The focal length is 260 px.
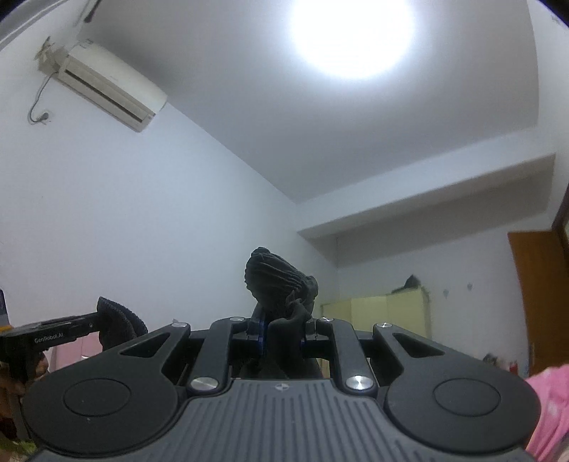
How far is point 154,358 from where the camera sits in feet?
0.213

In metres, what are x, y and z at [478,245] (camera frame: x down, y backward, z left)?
(0.025, -2.076, -1.913)

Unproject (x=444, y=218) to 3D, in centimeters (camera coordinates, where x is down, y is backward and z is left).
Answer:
(-24.9, -237.3, -166.8)

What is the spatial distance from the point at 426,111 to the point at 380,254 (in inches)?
63.53

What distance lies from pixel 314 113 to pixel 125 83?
4.030ft

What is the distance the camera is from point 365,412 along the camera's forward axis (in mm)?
46

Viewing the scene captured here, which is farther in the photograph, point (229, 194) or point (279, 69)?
point (229, 194)

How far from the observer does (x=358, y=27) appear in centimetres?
103.5

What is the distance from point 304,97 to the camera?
4.998 feet

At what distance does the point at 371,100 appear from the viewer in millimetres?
1488

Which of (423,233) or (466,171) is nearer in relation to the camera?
(466,171)

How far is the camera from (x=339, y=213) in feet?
7.559

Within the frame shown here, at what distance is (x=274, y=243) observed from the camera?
2.207 m

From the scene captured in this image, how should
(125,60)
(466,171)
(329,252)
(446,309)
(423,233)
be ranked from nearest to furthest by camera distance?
(125,60) → (466,171) → (446,309) → (423,233) → (329,252)

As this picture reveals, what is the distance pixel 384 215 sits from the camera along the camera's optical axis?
223.5cm

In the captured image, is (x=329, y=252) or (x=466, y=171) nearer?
(x=466, y=171)

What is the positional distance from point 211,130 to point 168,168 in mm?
504

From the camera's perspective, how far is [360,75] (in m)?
1.328

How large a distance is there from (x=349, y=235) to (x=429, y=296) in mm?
1188

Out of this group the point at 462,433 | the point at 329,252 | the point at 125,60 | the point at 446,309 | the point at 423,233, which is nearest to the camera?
the point at 462,433

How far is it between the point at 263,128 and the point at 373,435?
6.420 feet

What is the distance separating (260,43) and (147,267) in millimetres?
1390

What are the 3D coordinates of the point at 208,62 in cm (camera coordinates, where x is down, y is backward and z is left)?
(-108.0, -127.6, 44.7)
